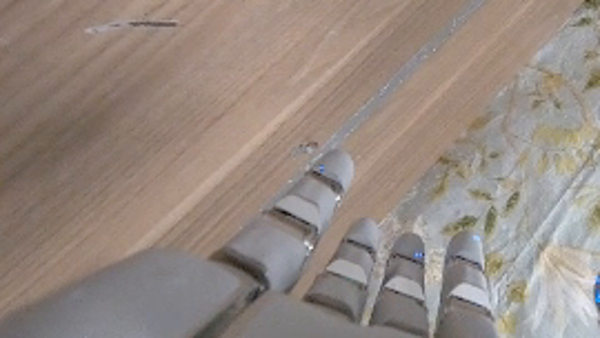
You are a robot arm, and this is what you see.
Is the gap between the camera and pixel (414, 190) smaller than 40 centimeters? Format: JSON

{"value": false}

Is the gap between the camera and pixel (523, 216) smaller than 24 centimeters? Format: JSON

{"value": false}

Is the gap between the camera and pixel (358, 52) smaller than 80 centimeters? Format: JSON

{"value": true}

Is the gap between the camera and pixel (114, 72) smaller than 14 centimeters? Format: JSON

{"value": false}

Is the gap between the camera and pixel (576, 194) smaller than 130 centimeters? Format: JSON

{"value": true}

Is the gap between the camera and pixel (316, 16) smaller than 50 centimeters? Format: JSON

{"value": true}

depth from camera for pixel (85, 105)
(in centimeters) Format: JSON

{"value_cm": 24.2}

